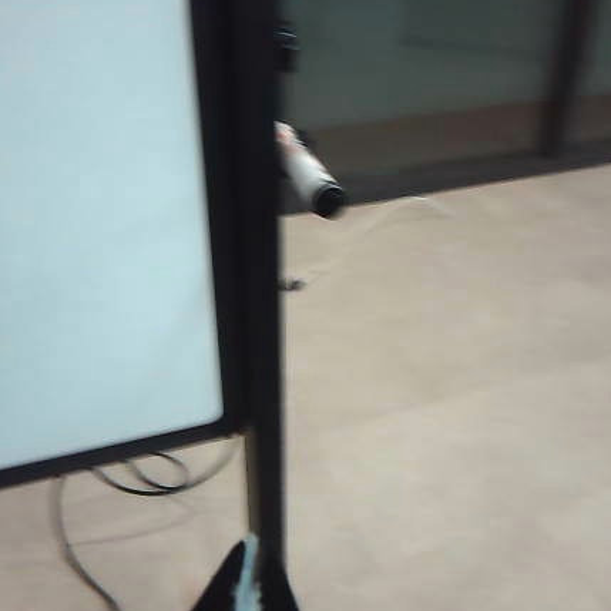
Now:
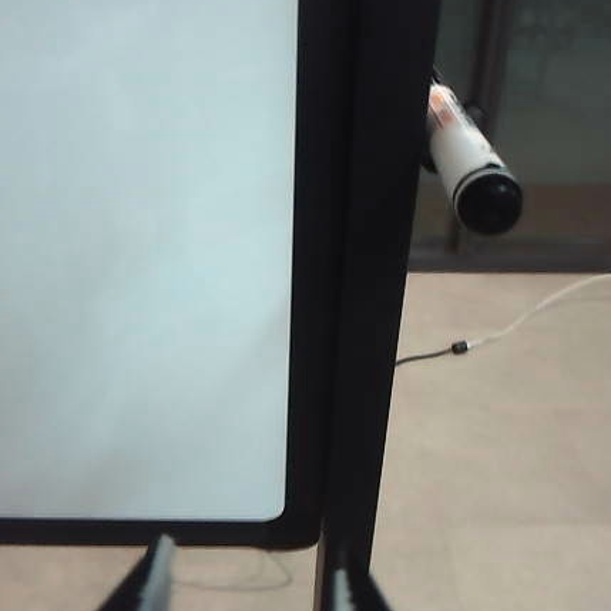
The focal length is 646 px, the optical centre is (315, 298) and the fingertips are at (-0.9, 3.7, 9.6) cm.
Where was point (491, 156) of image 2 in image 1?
[326, 175]
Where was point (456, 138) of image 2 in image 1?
[300, 163]
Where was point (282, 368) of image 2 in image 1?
[206, 322]
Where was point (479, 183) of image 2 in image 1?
[324, 194]
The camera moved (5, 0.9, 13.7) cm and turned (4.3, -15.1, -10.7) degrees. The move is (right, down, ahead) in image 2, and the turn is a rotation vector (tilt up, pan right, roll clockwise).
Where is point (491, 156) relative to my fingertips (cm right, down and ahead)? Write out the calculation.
Same point in image 1: (326, 175)
Lens distortion: small
Corrected for the turn = (326, 175) rotated by (-4.3, 15.1, 10.7) degrees = (518, 241)
Parallax in y = 241 - 156 = 85 px
Pixels from centre = 241 - 298 = -57 px
Depth = (focal length * move down - pixels from centre * move ahead) / parallax = (646 * 0.9 - (-57) * 13.7) / 85 = (581.4 - (-780.9)) / 85 = 1362.3 / 85 = 16.0 cm
Right of the camera = (x - centre x) * depth / focal length = (491 - 315) * 16.0 / 646 = 4.4 cm
Down from the camera = (y - centre y) * depth / focal length = (156 - 298) * 16.0 / 646 = -3.5 cm
From the fingertips = (right, down, depth) - fingertips = (4.4, -3.5, 16.0) - (-0.9, 3.7, 9.6) = (5.3, -7.2, 6.4) cm
Would the fingertips close on that exact spot? no
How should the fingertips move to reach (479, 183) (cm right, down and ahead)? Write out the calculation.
Same point in image 1: (324, 194)
Lens distortion: small
Corrected for the turn = (324, 194) rotated by (-4.3, 15.1, 10.7) degrees = (513, 260)
Parallax in y = 260 - 183 = 77 px
Pixels from centre = 260 - 298 = -38 px
Depth = (focal length * move down - pixels from centre * move ahead) / parallax = (646 * 0.9 - (-38) * 13.7) / 77 = (581.4 - (-520.6)) / 77 = 1102 / 77 = 14.3 cm
Right of the camera = (x - centre x) * depth / focal length = (479 - 315) * 14.3 / 646 = 3.6 cm
Down from the camera = (y - centre y) * depth / focal length = (183 - 298) * 14.3 / 646 = -2.5 cm
From the fingertips = (right, down, depth) - fingertips = (3.6, -2.5, 14.3) - (-0.9, 3.7, 9.6) = (4.5, -6.2, 4.7) cm
Would the fingertips close on that exact spot? no
